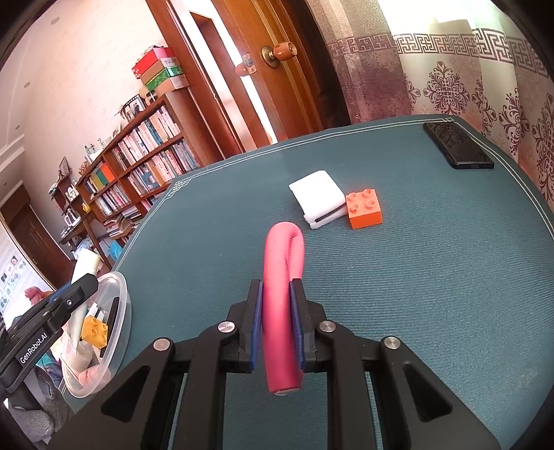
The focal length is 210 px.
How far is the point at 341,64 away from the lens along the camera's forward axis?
1.447 feet

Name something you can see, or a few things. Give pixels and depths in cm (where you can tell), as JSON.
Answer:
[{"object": "black phone", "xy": [457, 145]}, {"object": "orange block", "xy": [364, 208], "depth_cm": 19.0}, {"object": "yellow block", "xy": [94, 331]}]

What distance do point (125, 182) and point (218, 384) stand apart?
1.850m

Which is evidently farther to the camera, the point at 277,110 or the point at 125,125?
the point at 125,125

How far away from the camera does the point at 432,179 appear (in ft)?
0.673

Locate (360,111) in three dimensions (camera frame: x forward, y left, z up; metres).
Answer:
(0.503, -0.251, 0.344)

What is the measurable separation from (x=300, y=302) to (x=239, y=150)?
137.2cm

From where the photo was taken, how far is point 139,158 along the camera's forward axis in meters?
1.271

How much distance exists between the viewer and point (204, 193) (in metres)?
0.424

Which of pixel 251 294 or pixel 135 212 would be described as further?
pixel 135 212

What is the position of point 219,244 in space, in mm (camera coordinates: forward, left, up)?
(276, 71, -18)

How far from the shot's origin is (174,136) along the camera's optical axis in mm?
1099

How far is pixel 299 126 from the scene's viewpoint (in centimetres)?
56.2

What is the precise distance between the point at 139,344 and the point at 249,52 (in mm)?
614

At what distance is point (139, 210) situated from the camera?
155.1 centimetres

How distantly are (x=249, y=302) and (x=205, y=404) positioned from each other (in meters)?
0.057

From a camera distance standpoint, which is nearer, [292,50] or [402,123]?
[402,123]

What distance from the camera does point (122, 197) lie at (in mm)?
1545
